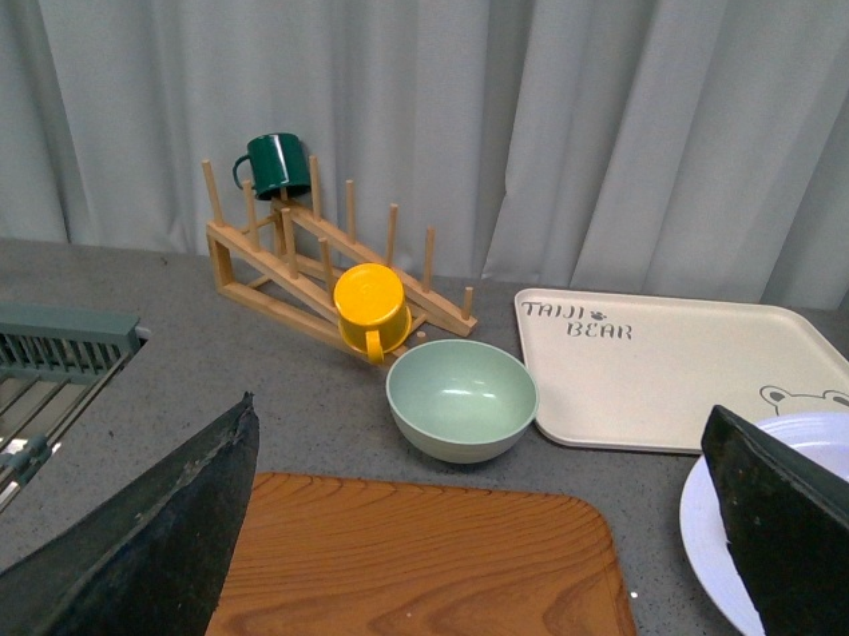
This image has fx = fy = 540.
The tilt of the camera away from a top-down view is 57 degrees.
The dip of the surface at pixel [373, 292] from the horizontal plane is 37 degrees.
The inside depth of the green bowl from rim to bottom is 48 mm.
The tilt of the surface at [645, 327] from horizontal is 1 degree.
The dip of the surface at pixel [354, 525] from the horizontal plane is 1 degree.
